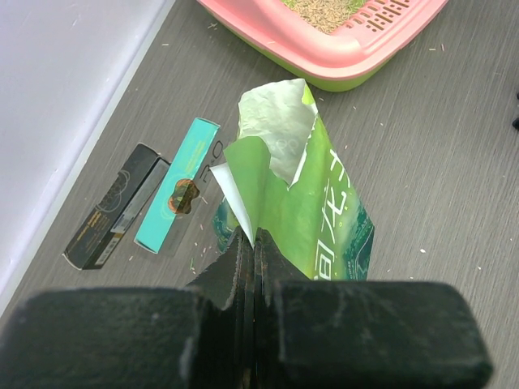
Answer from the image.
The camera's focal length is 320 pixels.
Operator: Does the teal box at 200,150 fit in 1.6 inches of space side to side? (Y/N)
Robot: N.
Operator: Give me a length estimate for the teal box at 200,150. In inches, please. Use a full sentence.
Robot: The estimate for the length of the teal box at 200,150 is 7.4 inches.
Operator: Compare the litter box at 337,60 with the teal box at 200,150: which one is closer to the camera? Use a full sentence.
Robot: Of the litter box at 337,60 and the teal box at 200,150, the one in front from the camera's view is the litter box.
Operator: What is the direct line distance between the teal box at 200,150 and the litter box at 337,60 (inches)? Use a full sentence.
Robot: Measured in 3D, the distance from the teal box at 200,150 to the litter box at 337,60 is 8.0 inches.
